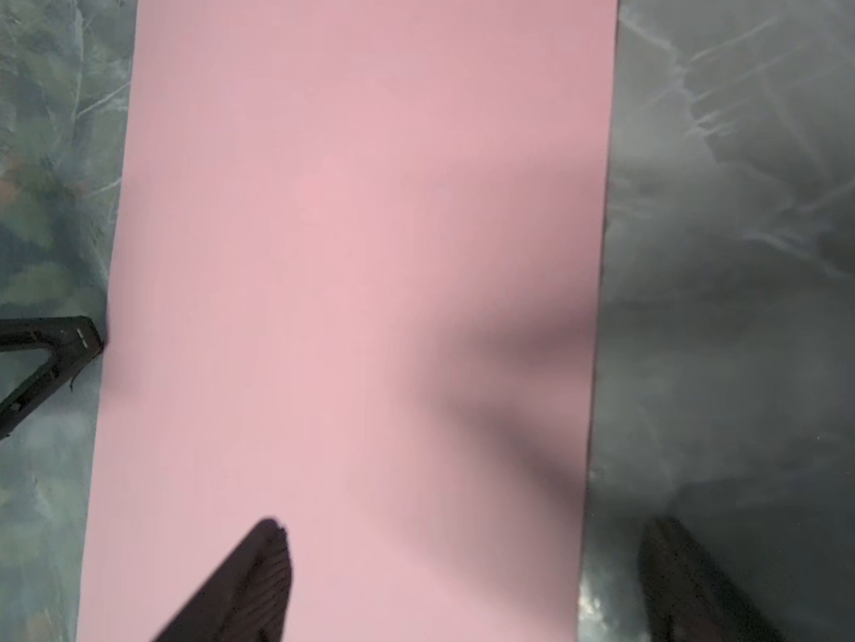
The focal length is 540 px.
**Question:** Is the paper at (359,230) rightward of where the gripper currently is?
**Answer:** no

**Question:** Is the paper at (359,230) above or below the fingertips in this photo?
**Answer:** The paper at (359,230) appears above the fingertips in the photo.

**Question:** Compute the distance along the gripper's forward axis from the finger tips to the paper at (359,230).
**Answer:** Looks like 2.6in.

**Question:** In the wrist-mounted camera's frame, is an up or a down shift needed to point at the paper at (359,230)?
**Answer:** Shift up, then it points at the paper at (359,230).

